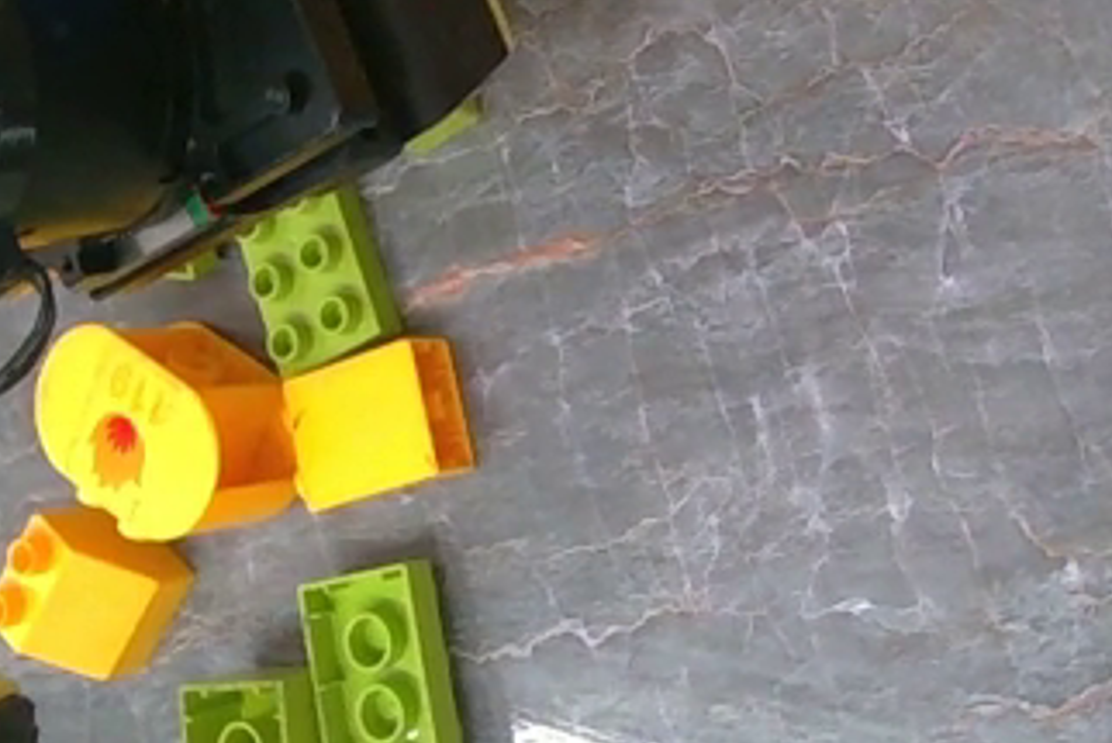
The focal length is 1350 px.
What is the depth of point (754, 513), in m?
0.282
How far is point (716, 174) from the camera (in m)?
0.292
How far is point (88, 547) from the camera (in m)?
0.329
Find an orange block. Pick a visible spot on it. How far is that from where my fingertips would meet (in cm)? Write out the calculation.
Where the fingertips would meet: at (703, 735), depth ≈ 9.3 cm
Orange block: at (81, 599), depth ≈ 32.9 cm
Ahead = object depth - fingertip depth = 32.9 - 9.3 = 23.6 cm
Right of the fingertips ≈ -15.2 cm
Down from the fingertips ≈ 5.6 cm
Distance = sqrt(ahead^2 + right^2 + down^2) = sqrt(23.6^2 + (-15.2)^2 + 5.6^2) = 28.6 cm
